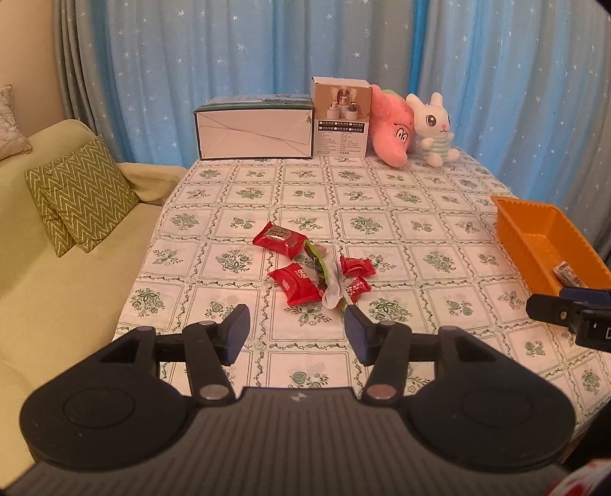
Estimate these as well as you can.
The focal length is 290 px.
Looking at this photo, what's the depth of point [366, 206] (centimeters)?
49.7
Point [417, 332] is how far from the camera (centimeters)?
30.1
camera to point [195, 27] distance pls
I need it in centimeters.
75.6
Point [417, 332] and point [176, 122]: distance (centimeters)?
115.3
